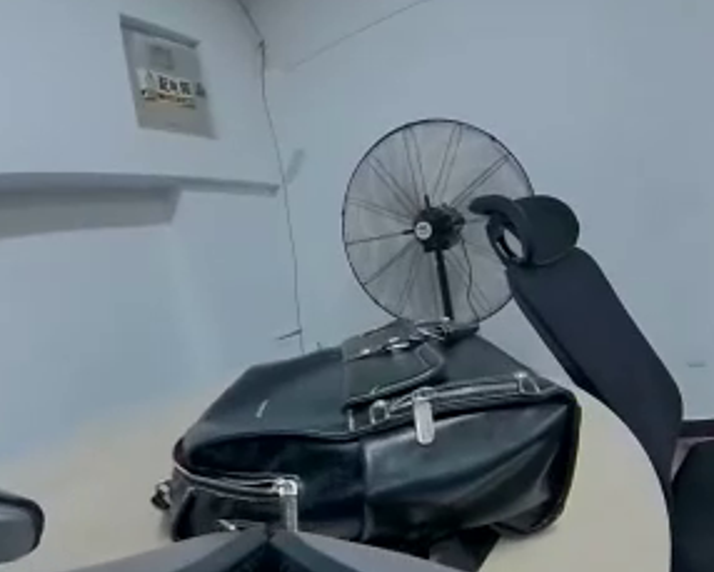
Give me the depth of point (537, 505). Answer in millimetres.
~228 millimetres
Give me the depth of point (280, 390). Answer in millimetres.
~366 millimetres
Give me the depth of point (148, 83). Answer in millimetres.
~1293 millimetres
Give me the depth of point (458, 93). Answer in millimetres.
~1569 millimetres
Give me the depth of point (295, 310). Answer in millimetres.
~1932 millimetres
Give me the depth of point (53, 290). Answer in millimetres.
~951 millimetres
